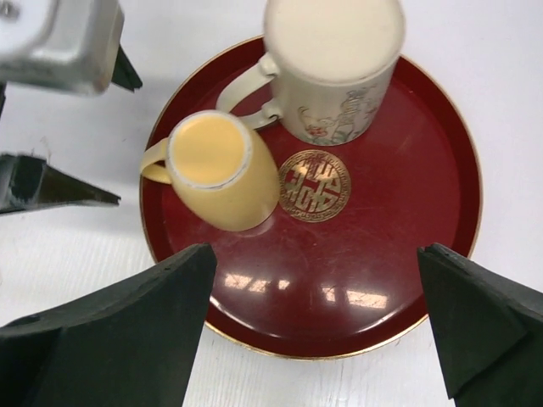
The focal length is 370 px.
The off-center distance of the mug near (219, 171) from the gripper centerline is 6.3 cm left.
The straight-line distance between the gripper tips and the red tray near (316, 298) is 18.5 cm.
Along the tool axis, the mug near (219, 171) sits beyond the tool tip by 8.6 cm.
